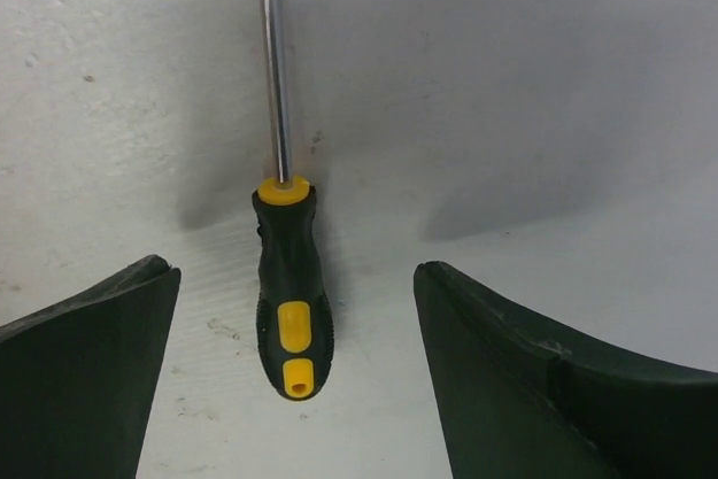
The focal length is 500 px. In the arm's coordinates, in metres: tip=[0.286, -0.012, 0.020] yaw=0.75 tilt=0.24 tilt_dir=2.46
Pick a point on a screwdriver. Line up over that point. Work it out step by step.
Screwdriver: at (294, 321)
Going straight down, the gripper lands at: (292, 263)
Gap right in the picture ≈ 0.001 m
Gap up in the picture ≈ -0.018 m
Picture right, in the arm's axes = (cos(yaw), sin(yaw)) = (cos(0.75), sin(0.75)) = (0.732, 0.682)
Picture up, in the arm's axes = (-sin(yaw), cos(yaw)) = (-0.682, 0.732)
Move = gap right · picture right + gap up · picture up = 0.001 · (0.732, 0.682) + (-0.018) · (-0.682, 0.732) = (0.013, -0.012) m
Target = tip + move = (0.286, -0.012) + (0.013, -0.012) = (0.299, -0.024) m
Distance to move = √(0.013² + (-0.012)²) = 0.018 m
Lined up before moving (within 0.02 m)? 0.018 < 0.02, so yes
